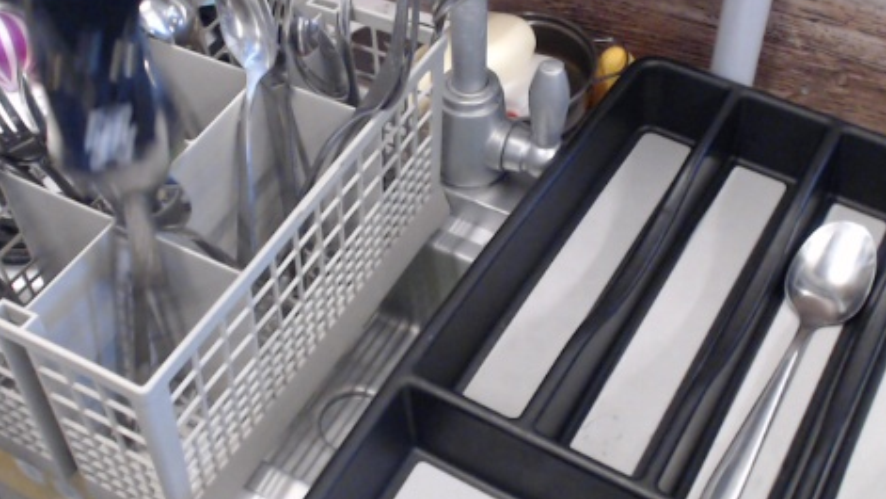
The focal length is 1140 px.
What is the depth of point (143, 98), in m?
0.319
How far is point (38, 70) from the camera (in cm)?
30.1
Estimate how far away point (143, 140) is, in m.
0.338
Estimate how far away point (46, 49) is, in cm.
29.7
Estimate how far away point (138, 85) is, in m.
0.315
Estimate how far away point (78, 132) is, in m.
0.327
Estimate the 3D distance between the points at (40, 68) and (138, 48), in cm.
2.6
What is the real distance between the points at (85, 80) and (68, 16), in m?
0.018
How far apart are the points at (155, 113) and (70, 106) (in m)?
0.025
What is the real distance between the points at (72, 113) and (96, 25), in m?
0.052
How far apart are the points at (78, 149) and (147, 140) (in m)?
0.020
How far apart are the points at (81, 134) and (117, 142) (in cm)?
4.8
